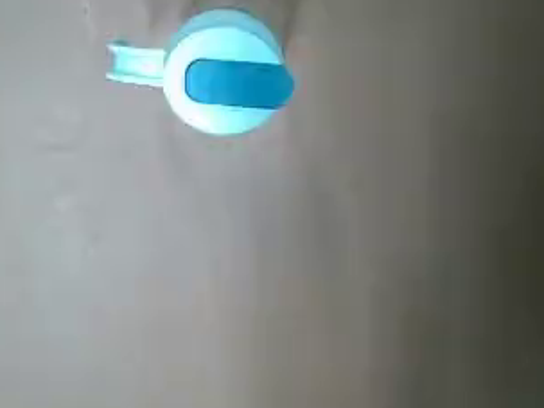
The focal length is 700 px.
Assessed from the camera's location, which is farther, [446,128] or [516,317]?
[516,317]

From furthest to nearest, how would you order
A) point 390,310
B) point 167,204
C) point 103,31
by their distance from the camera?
point 390,310 > point 167,204 > point 103,31

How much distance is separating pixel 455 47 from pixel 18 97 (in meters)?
0.34

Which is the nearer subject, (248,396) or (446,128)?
(446,128)

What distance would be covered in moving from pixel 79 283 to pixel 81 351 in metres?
0.06

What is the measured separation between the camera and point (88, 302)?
0.57m

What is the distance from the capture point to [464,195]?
1.880ft

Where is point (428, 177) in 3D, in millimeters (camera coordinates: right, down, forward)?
(124, -22, 566)

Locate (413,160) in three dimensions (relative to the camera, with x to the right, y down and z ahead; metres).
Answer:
(0.111, -0.034, 0.561)

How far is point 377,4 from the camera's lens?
524 millimetres

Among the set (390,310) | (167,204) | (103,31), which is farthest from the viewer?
(390,310)

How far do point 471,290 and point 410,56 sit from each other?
20.4 cm

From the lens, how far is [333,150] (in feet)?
1.82

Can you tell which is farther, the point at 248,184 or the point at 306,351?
the point at 306,351

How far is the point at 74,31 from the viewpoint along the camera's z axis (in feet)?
1.68

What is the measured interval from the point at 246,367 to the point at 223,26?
1.135 feet

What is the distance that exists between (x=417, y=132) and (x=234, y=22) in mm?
245

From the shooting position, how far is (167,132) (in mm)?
539

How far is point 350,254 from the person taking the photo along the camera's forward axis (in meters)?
0.58

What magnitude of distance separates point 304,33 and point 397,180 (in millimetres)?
139

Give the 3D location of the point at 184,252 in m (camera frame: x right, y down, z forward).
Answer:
(-0.073, 0.039, 0.568)

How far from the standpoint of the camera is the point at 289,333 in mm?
596

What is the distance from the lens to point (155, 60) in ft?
1.24
